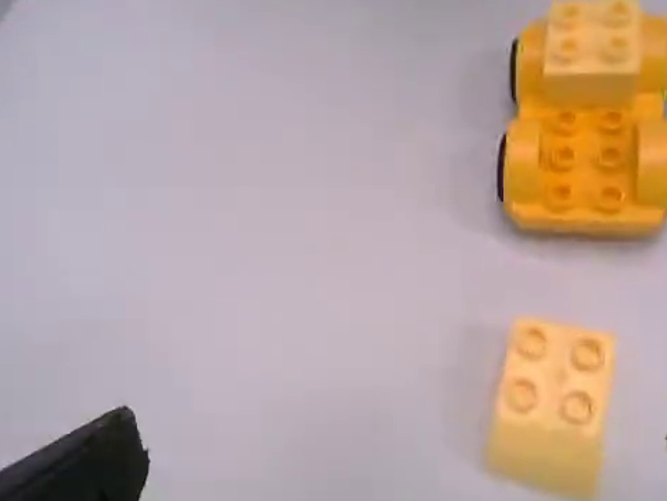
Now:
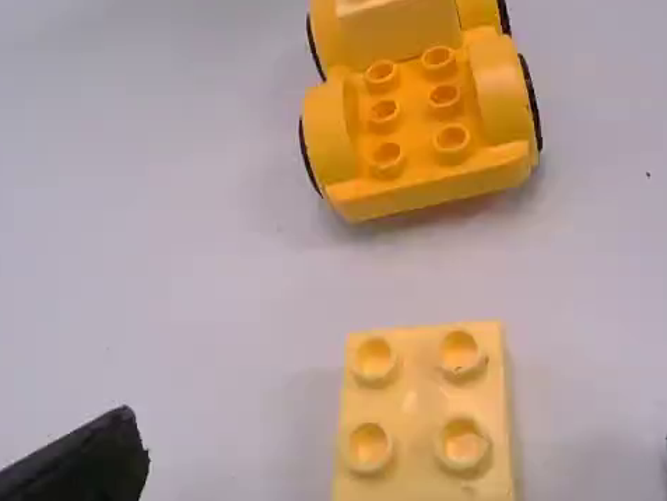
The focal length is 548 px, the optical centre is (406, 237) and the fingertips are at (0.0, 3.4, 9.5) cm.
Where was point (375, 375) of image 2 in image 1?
[533, 352]
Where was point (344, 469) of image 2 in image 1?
[505, 401]
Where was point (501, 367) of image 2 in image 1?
[611, 368]
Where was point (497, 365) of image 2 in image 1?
[609, 366]
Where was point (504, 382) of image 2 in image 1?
[611, 377]
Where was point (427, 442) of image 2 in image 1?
[558, 400]
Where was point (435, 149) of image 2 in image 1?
[597, 201]
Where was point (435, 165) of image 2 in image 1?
[593, 210]
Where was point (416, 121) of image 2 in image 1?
[586, 169]
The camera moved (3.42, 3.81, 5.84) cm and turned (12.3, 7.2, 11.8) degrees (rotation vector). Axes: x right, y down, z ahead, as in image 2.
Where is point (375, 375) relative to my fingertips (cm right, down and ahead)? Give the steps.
In image 1: (533, 352)
Lens distortion: small
Without the rotation = (533, 352) rotated by (-12.3, -7.2, -11.8) degrees = (502, 454)
Parallax in x = 502 - 375 = 127 px
Pixels from centre = 502 - 406 = 96 px
Depth = (focal length * move right - pixels from centre * move ahead) / parallax = (548 * 3.42 - 96 * 5.84) / 127 = (1874.16 - 560.64) / 127 = 1313.52 / 127 = 10.3 cm
Right of the camera = (x - centre x) * depth / focal length = (375 - 406) * 10.3 / 548 = -0.6 cm
Down from the camera = (y - centre y) * depth / focal length = (375 - 237) * 10.3 / 548 = 2.6 cm
Offset = (right, down, depth) - fingertips = (-0.6, 2.6, 10.3) - (0.0, 3.4, 9.5) = (-0.6, -0.8, 0.8) cm
If I closed now, would that point be between the fingertips? maybe
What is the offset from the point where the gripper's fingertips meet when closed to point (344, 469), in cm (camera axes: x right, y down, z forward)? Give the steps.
In image 1: (505, 401)
Lens distortion: small
Without the rotation = (505, 401) rotated by (-12.3, -7.2, -11.8) degrees = (487, 515)
Parallax in x = 487 - 344 = 143 px
Pixels from centre = 487 - 406 = 81 px
Depth = (focal length * move right - pixels from centre * move ahead) / parallax = (548 * 3.42 - 81 * 5.84) / 143 = (1874.16 - 473.04) / 143 = 1401.12 / 143 = 9.8 cm
Right of the camera = (x - centre x) * depth / focal length = (344 - 406) * 9.8 / 548 = -1.1 cm
Down from the camera = (y - centre y) * depth / focal length = (469 - 237) * 9.8 / 548 = 4.1 cm
Offset = (right, down, depth) - fingertips = (-1.1, 4.1, 9.8) - (0.0, 3.4, 9.5) = (-1.1, 0.7, 0.3) cm
If I closed now, would that point be between the fingertips? yes
